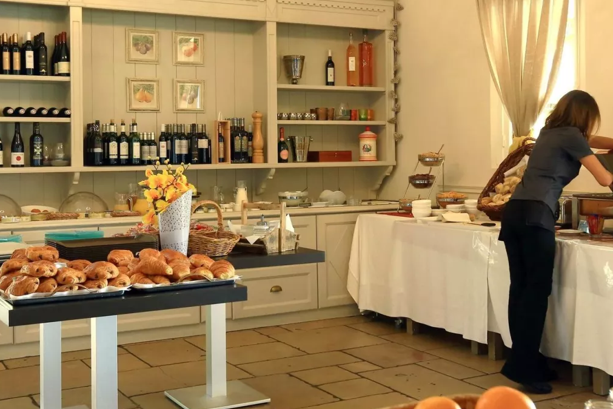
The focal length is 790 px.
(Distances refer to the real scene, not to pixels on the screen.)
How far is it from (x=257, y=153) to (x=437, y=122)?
153cm

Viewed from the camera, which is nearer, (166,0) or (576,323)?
(576,323)

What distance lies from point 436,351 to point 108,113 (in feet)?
10.1

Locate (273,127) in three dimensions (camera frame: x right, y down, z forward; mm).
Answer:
(-271, -637, 6576)

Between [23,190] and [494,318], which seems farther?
[23,190]

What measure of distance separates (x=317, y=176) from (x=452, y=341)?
2244 millimetres

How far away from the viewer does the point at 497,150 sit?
6.00 metres

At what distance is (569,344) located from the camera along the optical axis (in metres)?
4.33

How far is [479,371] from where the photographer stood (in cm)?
478

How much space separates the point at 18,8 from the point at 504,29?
3573mm

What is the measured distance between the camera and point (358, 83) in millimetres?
7122

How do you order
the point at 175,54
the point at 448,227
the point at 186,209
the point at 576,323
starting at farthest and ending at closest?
the point at 175,54 → the point at 448,227 → the point at 576,323 → the point at 186,209

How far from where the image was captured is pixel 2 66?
18.6ft

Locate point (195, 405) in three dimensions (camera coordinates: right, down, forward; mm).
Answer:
(-577, 1046, 4209)

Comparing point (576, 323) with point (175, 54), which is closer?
point (576, 323)

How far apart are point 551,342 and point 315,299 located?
227 centimetres

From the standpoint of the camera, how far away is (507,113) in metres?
5.73

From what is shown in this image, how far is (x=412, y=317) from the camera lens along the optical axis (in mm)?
5659

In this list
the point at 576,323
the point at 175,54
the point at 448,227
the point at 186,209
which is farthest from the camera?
the point at 175,54

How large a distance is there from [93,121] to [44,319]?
11.8ft

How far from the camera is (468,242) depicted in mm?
5026

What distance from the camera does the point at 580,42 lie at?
208 inches

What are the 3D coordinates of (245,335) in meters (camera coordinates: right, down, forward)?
(-0.44, 0.96, 5.90)
